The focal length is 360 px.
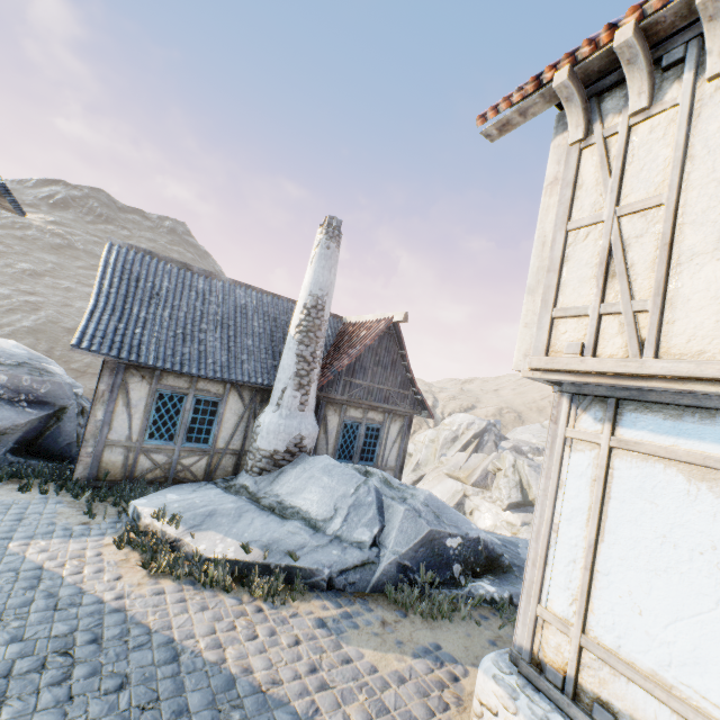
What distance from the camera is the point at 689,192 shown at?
2822 mm

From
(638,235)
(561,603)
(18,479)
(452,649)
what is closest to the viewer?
(638,235)

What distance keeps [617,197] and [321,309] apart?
24.5 ft

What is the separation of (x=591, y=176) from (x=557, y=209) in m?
0.39

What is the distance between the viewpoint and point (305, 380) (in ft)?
31.7

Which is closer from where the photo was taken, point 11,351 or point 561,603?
point 561,603

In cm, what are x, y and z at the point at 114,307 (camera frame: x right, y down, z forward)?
(-593, -126, 869)

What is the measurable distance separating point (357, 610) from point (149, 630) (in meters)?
2.96

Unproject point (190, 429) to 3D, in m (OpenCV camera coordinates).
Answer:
(-4.38, 1.79, 9.30)

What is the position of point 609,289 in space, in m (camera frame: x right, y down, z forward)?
(2.20, -0.62, 3.18)

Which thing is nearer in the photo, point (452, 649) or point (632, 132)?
point (632, 132)

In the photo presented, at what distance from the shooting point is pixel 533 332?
3.77 metres

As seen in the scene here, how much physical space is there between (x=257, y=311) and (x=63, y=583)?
26.4 ft

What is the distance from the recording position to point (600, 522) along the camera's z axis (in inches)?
132

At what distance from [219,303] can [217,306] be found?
0.15 meters

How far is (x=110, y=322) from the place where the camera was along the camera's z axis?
838 centimetres

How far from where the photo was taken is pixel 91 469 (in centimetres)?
814

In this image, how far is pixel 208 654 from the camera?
4.30 metres

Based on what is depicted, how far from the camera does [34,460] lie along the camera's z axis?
8.64m

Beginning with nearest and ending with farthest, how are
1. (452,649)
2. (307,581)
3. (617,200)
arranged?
(617,200) → (452,649) → (307,581)

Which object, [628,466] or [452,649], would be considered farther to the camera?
[452,649]

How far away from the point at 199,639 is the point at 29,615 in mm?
2007

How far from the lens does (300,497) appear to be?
8008 mm
